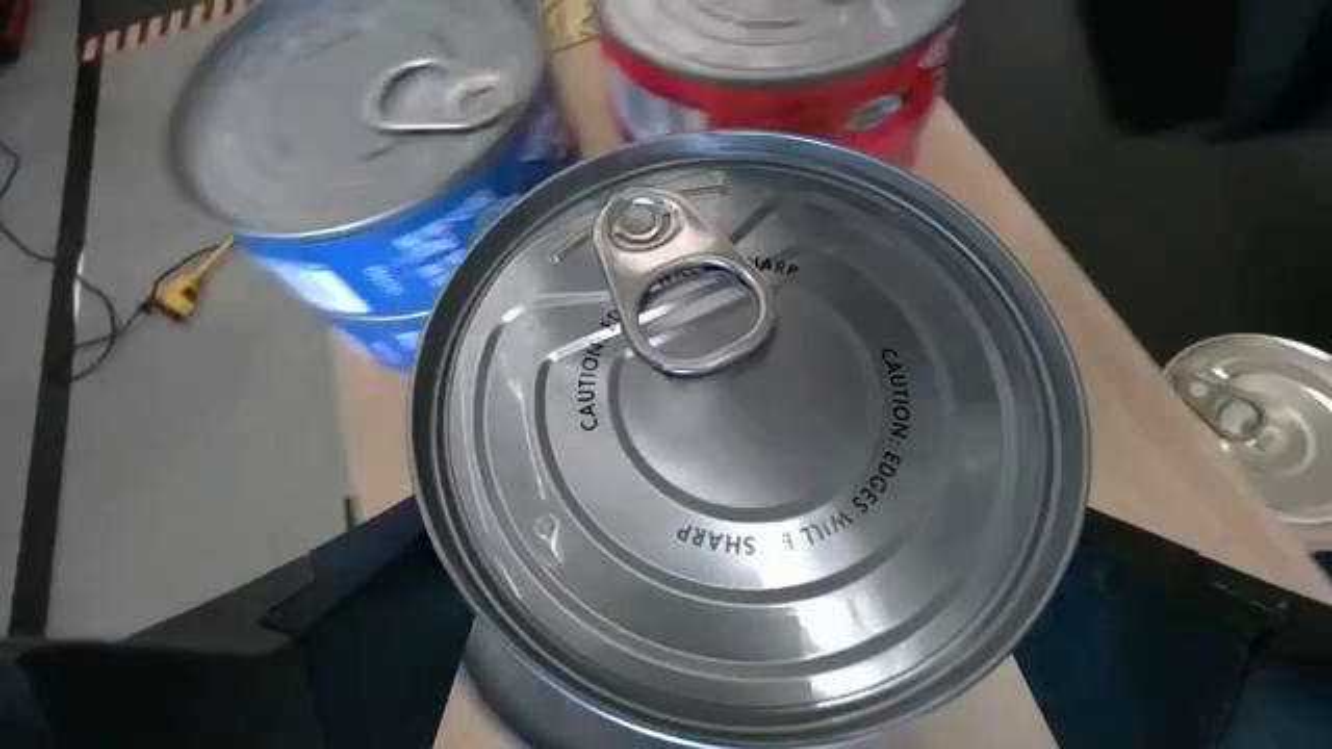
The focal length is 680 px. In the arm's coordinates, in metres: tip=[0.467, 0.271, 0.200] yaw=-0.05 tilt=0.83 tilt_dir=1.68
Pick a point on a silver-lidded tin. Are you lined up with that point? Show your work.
Silver-lidded tin: at (750, 419)
Going straight down, the gripper lands at: (734, 498)
Error right in the picture ≈ 0.005 m
Error up in the picture ≈ -0.001 m
Picture right, in the arm's axes = (cos(yaw), sin(yaw)) = (cos(-0.05), sin(-0.05)) = (0.999, -0.050)
Picture up, in the arm's axes = (-sin(yaw), cos(yaw)) = (0.050, 0.999)
Move = error right × picture right + error up × picture up = 0.005 × (0.999, -0.050) + (-0.001) × (0.050, 0.999) = (0.005, -0.001) m
Target = tip + move = (0.467, 0.271) + (0.005, -0.001) = (0.472, 0.270) m
Length of the move = √(0.005² + (-0.001)²) = 0.005 m
Lined up (within 0.02 m)? 0.005 < 0.02, so yes
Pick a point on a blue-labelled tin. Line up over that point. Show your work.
Blue-labelled tin: at (356, 146)
Going straight down, the gripper lands at: (734, 498)
Error right in the picture ≈ -0.071 m
Error up in the picture ≈ 0.072 m
Picture right, in the arm's axes = (cos(yaw), sin(yaw)) = (cos(-0.05), sin(-0.05)) = (0.999, -0.050)
Picture up, in the arm's axes = (-sin(yaw), cos(yaw)) = (0.050, 0.999)
Move = error right × picture right + error up × picture up = -0.071 × (0.999, -0.050) + 0.072 × (0.050, 0.999) = (-0.067, 0.075) m
Target = tip + move = (0.467, 0.271) + (-0.067, 0.075) = (0.400, 0.346) m
Length of the move = √((-0.067)² + 0.075²) = 0.101 m
Already lined up (within 0.02 m)? 0.101 ≥ 0.02, so no
